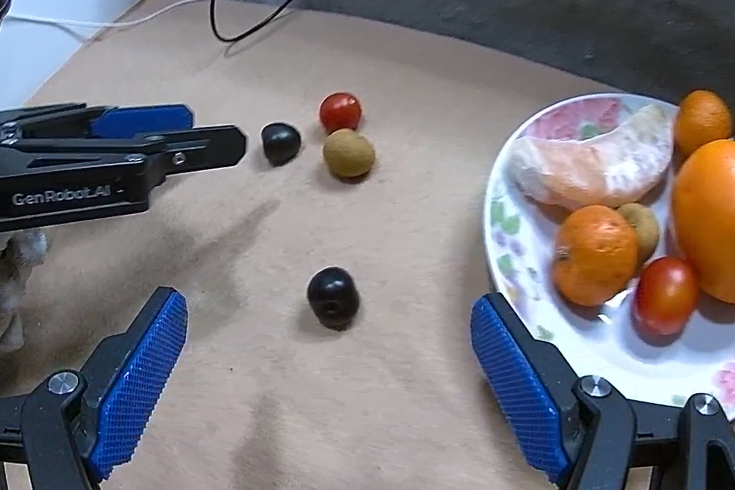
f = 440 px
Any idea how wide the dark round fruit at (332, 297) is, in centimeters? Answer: approx. 2.0 centimeters
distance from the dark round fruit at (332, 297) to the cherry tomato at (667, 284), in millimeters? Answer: approx. 139 millimeters
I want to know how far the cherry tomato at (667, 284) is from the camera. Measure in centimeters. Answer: approx. 12.8 centimeters
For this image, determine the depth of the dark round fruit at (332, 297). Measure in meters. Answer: approx. 0.171 meters
